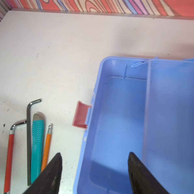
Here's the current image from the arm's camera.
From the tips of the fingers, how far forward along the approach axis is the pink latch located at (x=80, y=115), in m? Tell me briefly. Close to 0.122 meters.
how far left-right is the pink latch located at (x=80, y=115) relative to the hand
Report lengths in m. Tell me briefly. Looks like 0.023 meters left.
